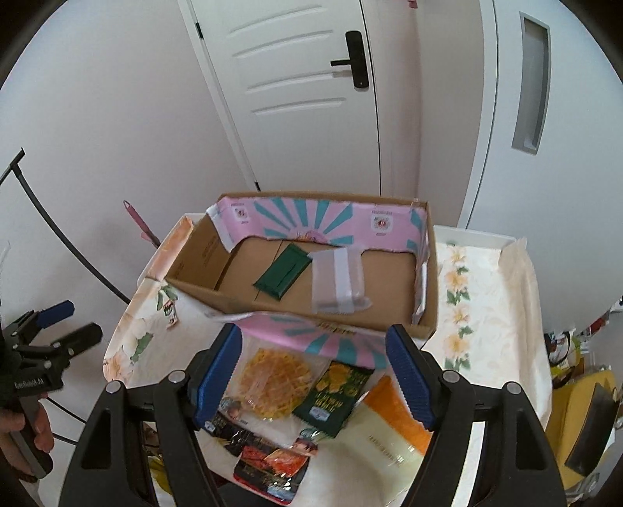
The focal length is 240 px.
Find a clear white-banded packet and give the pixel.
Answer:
(339, 281)

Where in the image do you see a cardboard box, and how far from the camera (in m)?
(195,291), 0.248 m

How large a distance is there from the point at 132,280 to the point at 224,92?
99.0 cm

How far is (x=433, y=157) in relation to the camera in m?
0.572

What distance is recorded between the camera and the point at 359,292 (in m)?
0.284

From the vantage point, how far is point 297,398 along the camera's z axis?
9.07 inches

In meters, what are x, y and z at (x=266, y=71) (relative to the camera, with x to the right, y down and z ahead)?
(-0.205, -0.885, 0.803)

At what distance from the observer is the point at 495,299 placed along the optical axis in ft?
0.863

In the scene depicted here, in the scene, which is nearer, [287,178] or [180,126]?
[180,126]

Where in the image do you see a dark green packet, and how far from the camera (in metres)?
(282,271), 0.353 metres

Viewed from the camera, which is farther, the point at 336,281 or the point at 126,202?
the point at 126,202

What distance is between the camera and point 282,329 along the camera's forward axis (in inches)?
9.88

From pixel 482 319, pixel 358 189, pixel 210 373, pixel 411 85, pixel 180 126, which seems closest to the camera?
pixel 210 373

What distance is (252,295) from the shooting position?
0.343m

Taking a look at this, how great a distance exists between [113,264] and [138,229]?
176mm

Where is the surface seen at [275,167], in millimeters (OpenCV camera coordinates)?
(-208, -562, 1266)

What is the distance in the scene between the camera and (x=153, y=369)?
0.972 ft

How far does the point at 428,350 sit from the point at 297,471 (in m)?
0.206

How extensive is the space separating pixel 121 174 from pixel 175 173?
28.4 cm

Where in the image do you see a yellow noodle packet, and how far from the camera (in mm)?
(273, 384), 240 mm

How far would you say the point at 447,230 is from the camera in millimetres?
312
